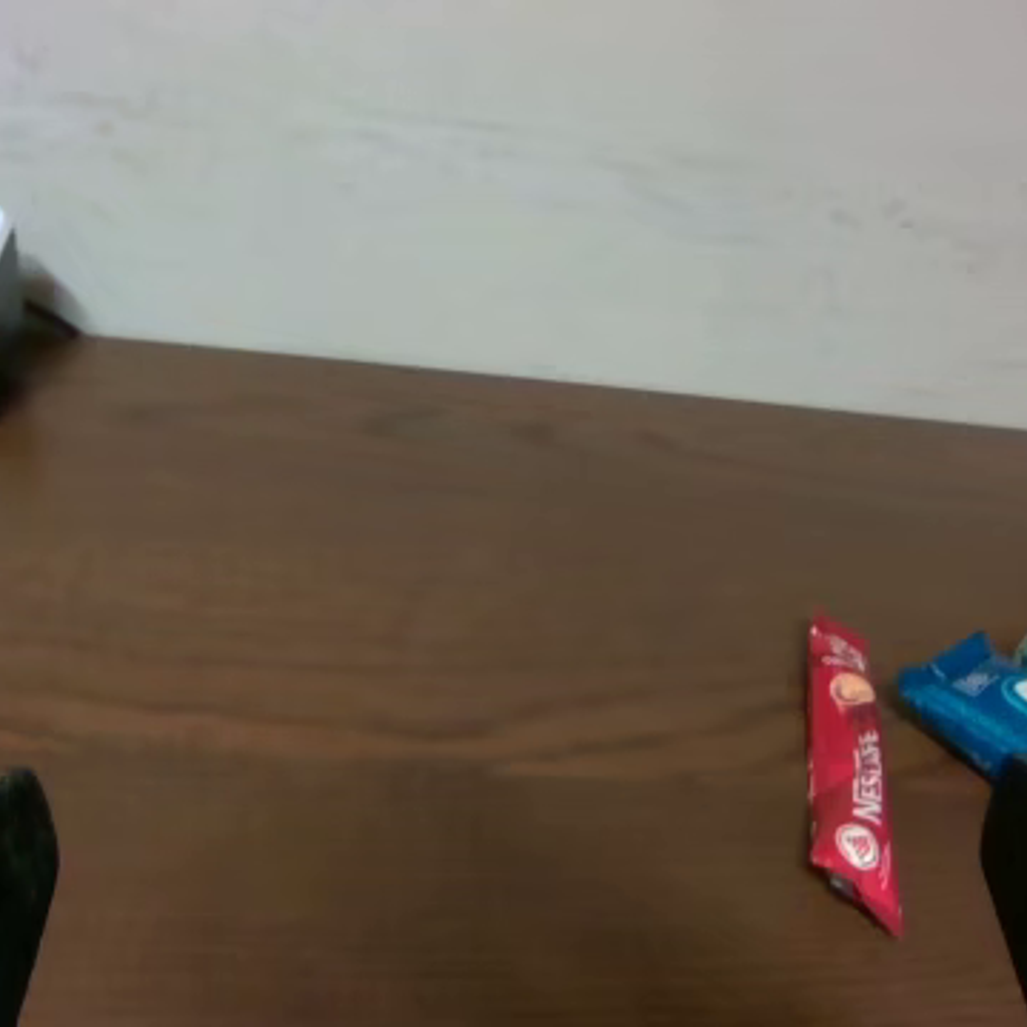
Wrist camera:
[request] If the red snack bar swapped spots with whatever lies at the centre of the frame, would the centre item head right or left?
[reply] right
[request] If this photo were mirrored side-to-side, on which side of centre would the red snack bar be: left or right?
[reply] left
